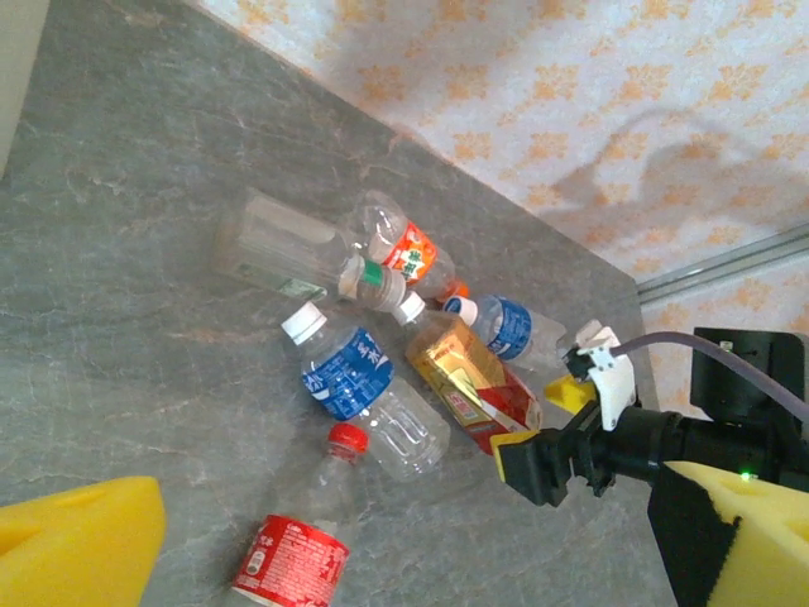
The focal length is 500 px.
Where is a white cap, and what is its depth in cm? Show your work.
Location: (301, 325)
Opposite edges: (290, 335), (319, 309)
Size in the image = √((319 - 290)² + (335 - 309)²) = 39 px
True size ≈ 3.0 cm
Distance = focal length · true size / size in the image = 500 · 3.0 / 39 = 38.5 cm
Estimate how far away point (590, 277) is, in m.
0.787
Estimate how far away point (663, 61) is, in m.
0.504
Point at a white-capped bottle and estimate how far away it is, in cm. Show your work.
Location: (346, 372)
Opposite edges: (296, 313), (430, 468)
Size in the image = √((430 - 296)² + (468 - 313)²) = 205 px
True size ≈ 16.0 cm
Distance = focal length · true size / size in the image = 500 · 16.0 / 205 = 39.0 cm
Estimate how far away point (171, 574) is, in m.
0.307
